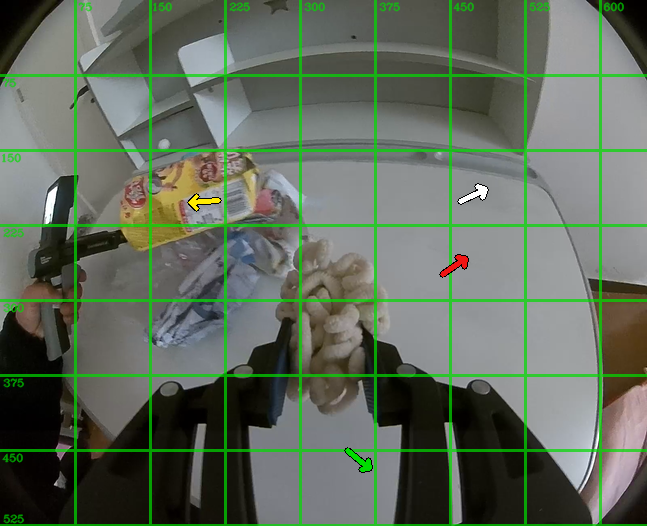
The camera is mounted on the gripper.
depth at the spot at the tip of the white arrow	0.222m
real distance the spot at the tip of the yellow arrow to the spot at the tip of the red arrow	0.224m
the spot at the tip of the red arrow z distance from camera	0.183m
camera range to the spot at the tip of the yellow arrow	0.165m
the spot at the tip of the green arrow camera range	0.116m
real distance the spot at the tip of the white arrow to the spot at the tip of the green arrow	0.280m
